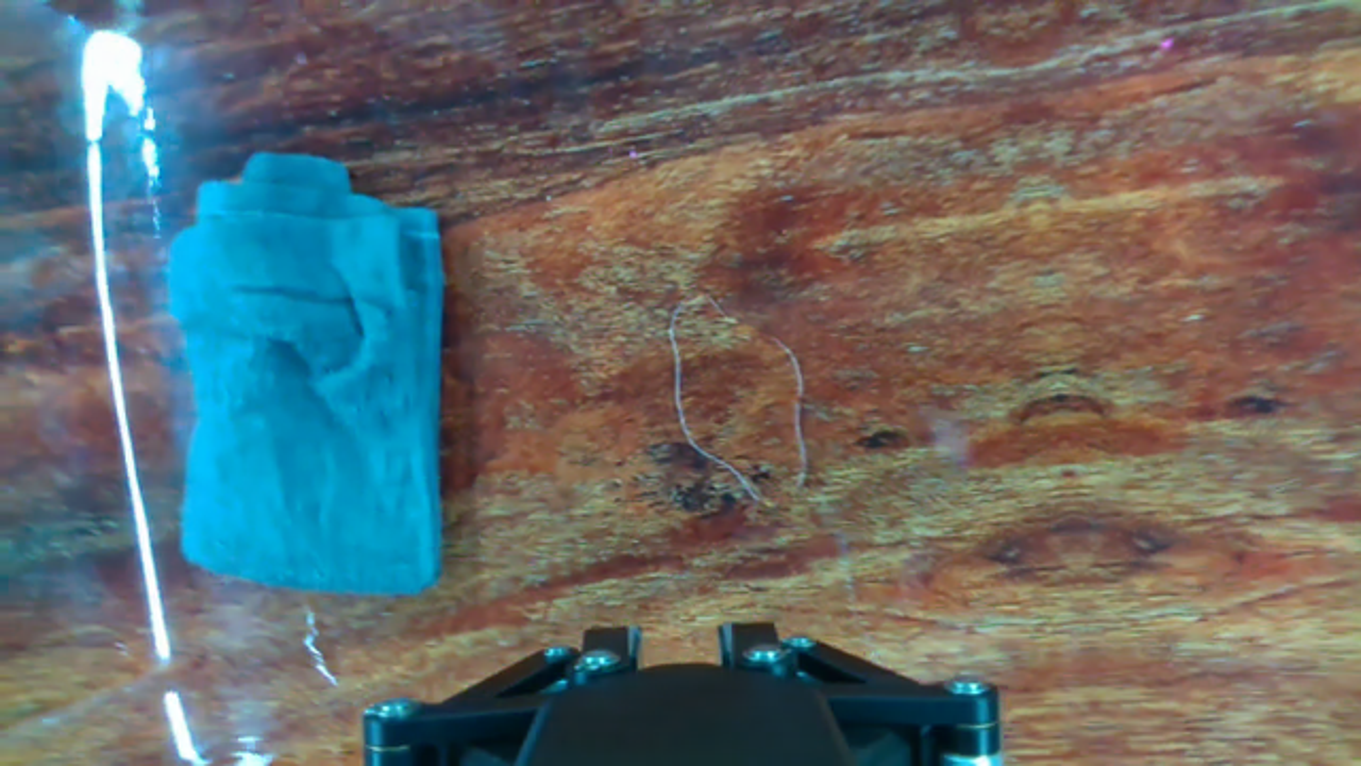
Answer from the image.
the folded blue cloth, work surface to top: 59 mm
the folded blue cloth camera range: 432 mm
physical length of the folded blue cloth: 201 mm
